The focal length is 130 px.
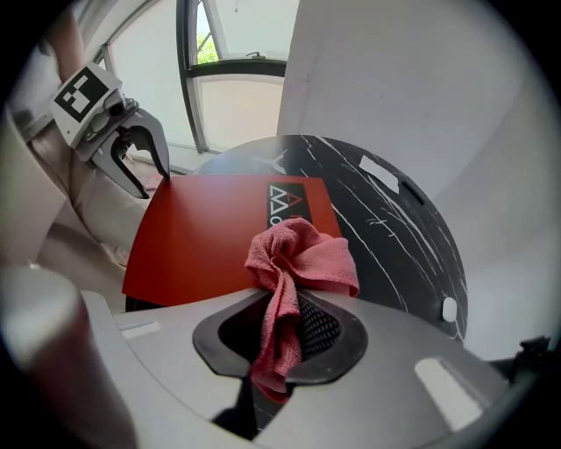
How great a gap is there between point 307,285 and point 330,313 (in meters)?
0.040

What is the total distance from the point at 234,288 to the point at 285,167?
23.2 cm

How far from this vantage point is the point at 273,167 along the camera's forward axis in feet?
0.822

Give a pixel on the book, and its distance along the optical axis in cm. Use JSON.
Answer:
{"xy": [206, 229], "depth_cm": 13.3}

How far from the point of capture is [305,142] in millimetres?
329

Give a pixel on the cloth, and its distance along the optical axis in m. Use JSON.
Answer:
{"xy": [301, 255], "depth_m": 0.107}

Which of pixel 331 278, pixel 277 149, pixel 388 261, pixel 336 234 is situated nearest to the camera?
pixel 331 278

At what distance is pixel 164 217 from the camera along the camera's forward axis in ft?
0.429

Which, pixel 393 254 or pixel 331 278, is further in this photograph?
pixel 393 254

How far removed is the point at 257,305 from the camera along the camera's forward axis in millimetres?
75

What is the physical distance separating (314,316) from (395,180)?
0.434 meters

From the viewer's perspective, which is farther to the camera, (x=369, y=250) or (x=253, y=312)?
(x=369, y=250)

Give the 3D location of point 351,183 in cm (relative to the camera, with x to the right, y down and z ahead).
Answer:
(14.9, -8.1, 26.1)

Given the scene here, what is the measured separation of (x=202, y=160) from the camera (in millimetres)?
1157

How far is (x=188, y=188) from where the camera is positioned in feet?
0.515

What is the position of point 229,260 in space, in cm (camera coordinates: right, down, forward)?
(-5.1, 3.7, 12.1)

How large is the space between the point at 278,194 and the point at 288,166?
4.78 inches

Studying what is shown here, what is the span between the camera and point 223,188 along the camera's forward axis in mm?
165

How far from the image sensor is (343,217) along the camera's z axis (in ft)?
0.687
